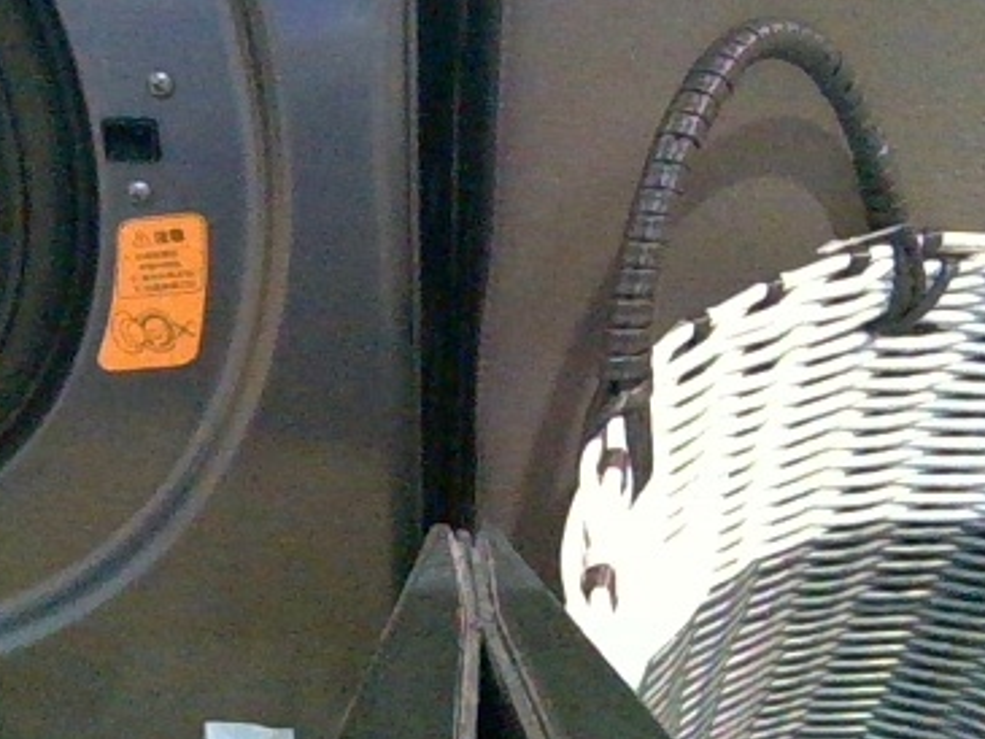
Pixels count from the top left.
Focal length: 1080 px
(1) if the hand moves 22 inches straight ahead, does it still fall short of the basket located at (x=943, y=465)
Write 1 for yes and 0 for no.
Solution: 0
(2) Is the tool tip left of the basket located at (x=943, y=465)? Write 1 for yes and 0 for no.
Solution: 1
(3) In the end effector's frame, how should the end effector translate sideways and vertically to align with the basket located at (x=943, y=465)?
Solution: 8.1 inches to the right, then 6.7 inches down
